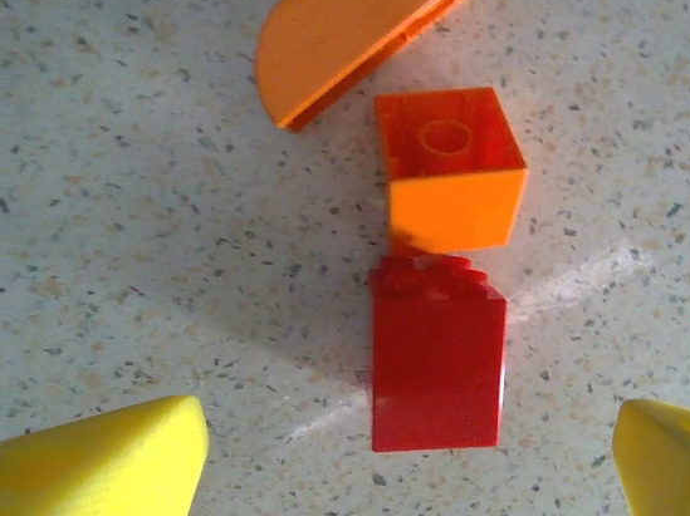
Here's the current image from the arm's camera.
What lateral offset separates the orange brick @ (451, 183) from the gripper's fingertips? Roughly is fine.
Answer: right by 1 cm
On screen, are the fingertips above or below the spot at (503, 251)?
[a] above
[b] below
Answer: [b] below
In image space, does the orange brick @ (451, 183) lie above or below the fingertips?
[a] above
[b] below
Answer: [a] above
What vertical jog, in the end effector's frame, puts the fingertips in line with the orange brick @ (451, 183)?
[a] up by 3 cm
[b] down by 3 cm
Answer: [a] up by 3 cm
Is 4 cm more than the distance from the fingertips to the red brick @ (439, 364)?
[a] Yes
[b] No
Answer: [a] Yes
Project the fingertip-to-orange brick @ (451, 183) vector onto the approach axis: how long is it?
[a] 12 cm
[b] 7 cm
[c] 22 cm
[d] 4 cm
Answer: [d] 4 cm
